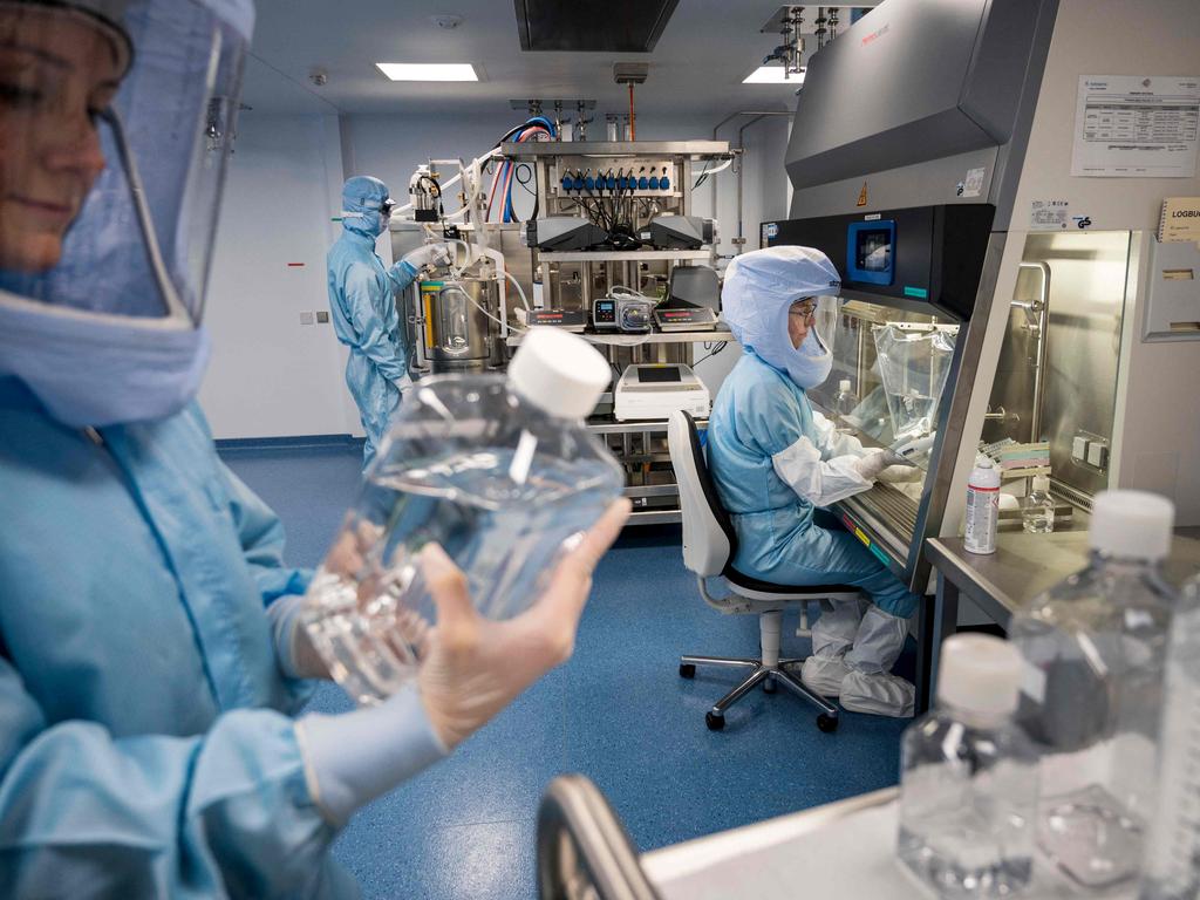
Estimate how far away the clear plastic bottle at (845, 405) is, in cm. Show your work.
Edges: (847, 378), (844, 429)
True span ~ 20.8 cm
Span in pixels = sqrt((847 - 844)**2 + (429 - 378)**2) = 51 px
Focal length ~ 790 px
Depth = focal length * true span / span in pixels = 790 * 20.8 / 51 = 322.2 cm
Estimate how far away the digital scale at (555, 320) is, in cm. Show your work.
Edges: (516, 319), (587, 322)
True span ~ 35.3 cm
Span in pixels = sqrt((587 - 516)**2 + (322 - 319)**2) = 71 px
Depth = focal length * true span / span in pixels = 790 * 35.3 / 71 = 392.8 cm
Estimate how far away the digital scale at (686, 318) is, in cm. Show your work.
Edges: (655, 320), (718, 319)
True span ~ 30.8 cm
Span in pixels = sqrt((718 - 655)**2 + (320 - 319)**2) = 63 px
Depth = focal length * true span / span in pixels = 790 * 30.8 / 63 = 386.2 cm
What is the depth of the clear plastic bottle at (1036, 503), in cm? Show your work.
Edges: (1039, 473), (1038, 532)
True span ~ 15.0 cm
Span in pixels = sqrt((1039 - 1038)**2 + (532 - 473)**2) = 59 px
Depth = focal length * true span / span in pixels = 790 * 15.0 / 59 = 200.8 cm
